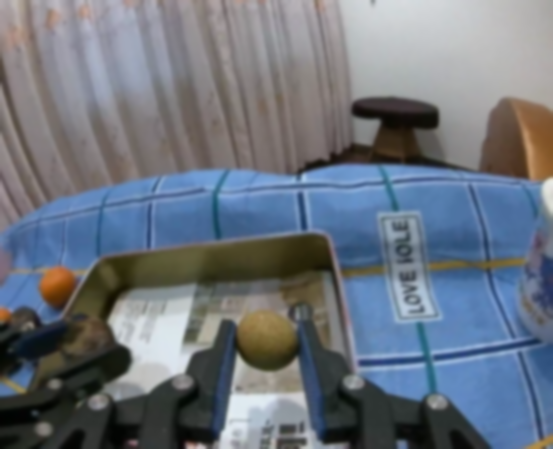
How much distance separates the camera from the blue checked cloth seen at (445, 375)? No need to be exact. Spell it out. thirteen centimetres
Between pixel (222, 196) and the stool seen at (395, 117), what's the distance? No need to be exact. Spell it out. one hundred sixty-nine centimetres
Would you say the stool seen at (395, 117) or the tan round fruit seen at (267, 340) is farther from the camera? the stool
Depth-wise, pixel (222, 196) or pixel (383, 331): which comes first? pixel (383, 331)
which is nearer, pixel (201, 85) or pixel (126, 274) pixel (126, 274)
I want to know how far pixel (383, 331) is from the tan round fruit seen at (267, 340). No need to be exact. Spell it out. eleven centimetres
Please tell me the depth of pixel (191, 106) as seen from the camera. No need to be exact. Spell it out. one hundred twenty-one centimetres
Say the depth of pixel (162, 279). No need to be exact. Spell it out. twenty-three centimetres
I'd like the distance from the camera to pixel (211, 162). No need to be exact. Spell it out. one hundred thirty-five centimetres
